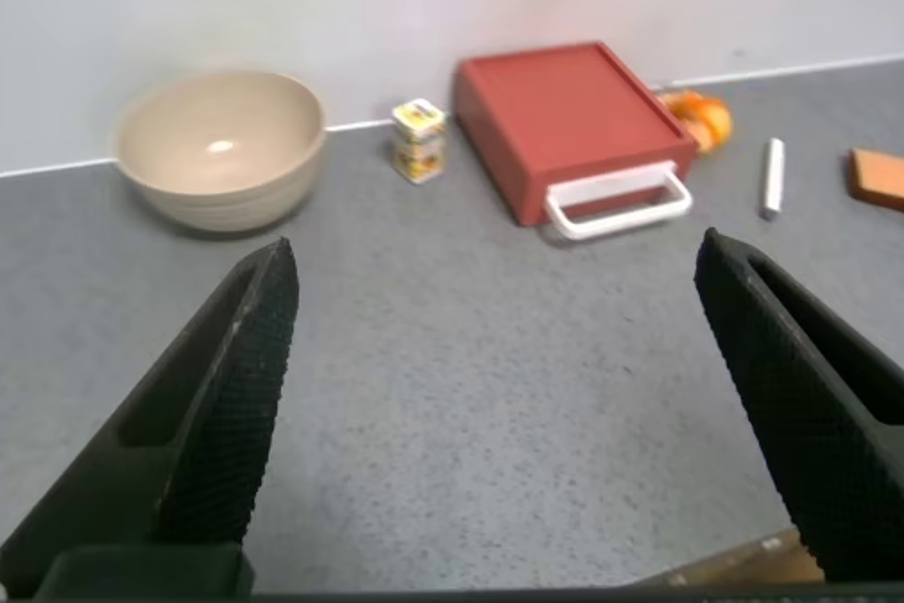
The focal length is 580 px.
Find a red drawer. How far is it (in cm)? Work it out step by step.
Position in the image: (579, 124)
Edges: (475, 150), (654, 93)
Size in pixels = sqrt((654 - 475)**2 + (150 - 93)**2) = 188 px
True size ~ 21.5 cm
Depth = focal length * true size / size in pixels = 580 * 21.5 / 188 = 66.3 cm
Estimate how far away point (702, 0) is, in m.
0.727
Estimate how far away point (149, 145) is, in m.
0.563
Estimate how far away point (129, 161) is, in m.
0.528
